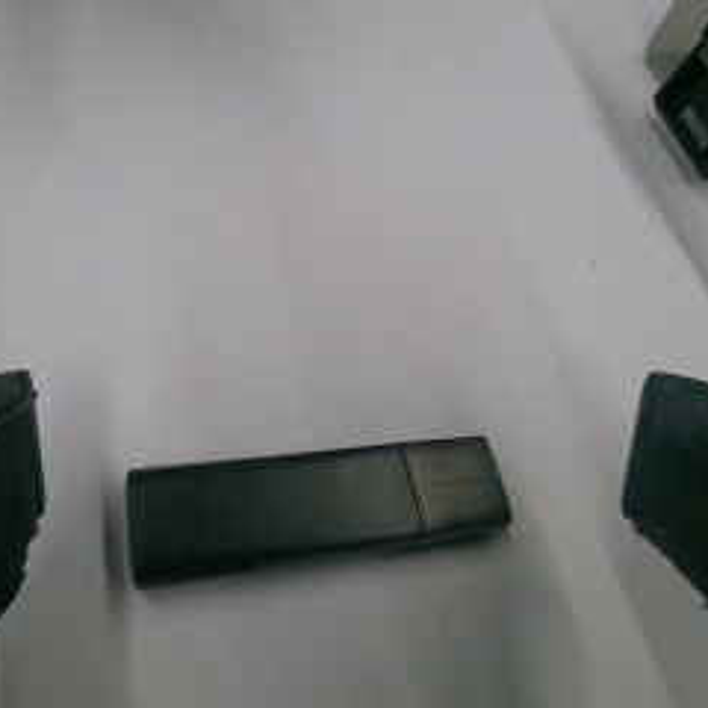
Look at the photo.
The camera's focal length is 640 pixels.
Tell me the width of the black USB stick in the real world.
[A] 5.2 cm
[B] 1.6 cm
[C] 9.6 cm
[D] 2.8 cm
[B]
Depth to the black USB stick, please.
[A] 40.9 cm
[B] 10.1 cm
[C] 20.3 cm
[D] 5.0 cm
[B]
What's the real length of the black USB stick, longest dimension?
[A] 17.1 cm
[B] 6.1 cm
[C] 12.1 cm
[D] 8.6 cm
[B]
